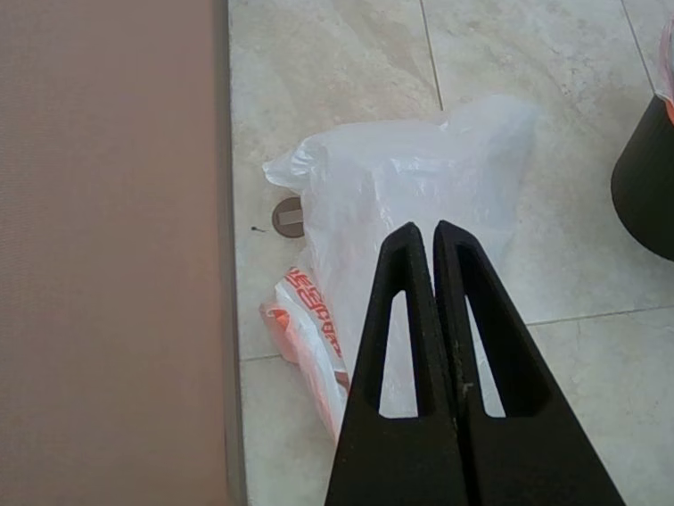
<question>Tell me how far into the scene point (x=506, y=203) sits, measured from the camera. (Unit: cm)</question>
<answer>The depth is 67.8 cm.</answer>
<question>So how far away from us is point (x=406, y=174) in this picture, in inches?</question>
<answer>Somewhere near 23.7 in.</answer>
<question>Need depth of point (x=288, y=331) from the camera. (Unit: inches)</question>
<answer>Looks like 21.6 in.</answer>
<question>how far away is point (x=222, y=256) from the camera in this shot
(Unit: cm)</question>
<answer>That's 69.6 cm.</answer>
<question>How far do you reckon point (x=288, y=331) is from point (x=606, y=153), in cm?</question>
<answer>They're about 52.5 cm apart.</answer>
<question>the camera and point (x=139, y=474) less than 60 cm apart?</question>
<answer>yes</answer>
